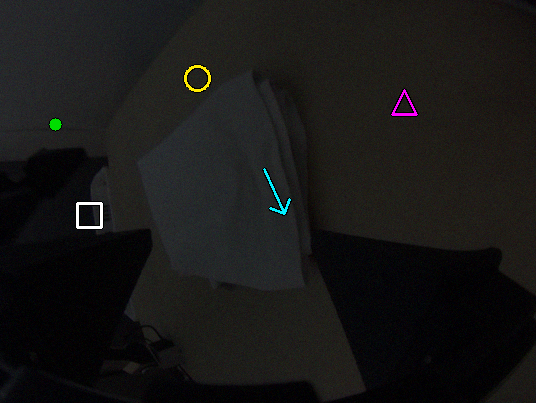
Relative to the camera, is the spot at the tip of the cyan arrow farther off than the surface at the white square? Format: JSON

{"result": false}

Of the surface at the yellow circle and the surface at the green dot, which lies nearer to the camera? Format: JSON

{"result": "surface at the yellow circle"}

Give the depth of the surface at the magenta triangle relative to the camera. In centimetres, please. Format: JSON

{"result_cm": 17.6}

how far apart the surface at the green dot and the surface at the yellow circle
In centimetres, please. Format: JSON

{"result_cm": 93.8}

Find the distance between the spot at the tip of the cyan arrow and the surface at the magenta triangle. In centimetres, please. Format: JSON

{"result_cm": 14.4}

